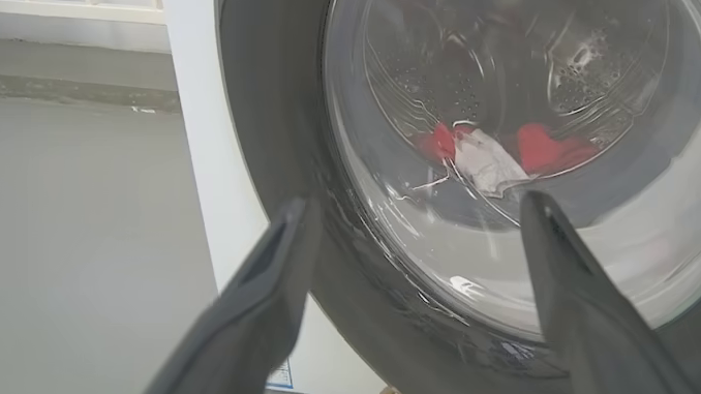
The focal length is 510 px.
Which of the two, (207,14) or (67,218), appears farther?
(67,218)

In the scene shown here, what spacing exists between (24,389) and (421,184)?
1.960ft

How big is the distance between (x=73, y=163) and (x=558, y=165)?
1.04 meters

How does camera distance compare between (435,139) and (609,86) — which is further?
(435,139)

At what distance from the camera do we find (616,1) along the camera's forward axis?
35.0 cm

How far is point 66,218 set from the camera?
40.04 inches

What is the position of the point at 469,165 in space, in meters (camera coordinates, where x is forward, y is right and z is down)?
(0.508, 0.122, -0.030)

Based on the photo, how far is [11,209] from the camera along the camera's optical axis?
1.05 metres

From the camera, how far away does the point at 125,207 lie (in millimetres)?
1030

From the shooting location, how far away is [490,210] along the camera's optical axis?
487mm

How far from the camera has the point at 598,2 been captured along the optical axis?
1.174 ft

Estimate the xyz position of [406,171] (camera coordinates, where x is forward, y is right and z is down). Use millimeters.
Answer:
(494, 55, -25)

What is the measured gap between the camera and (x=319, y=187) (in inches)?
17.36

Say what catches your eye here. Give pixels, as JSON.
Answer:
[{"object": "glass", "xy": [546, 147]}]

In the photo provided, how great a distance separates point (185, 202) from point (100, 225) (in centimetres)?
14.4

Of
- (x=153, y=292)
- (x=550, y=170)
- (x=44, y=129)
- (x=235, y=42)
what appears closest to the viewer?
(x=235, y=42)

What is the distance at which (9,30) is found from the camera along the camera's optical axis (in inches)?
53.41

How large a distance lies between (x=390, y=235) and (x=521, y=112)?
171mm
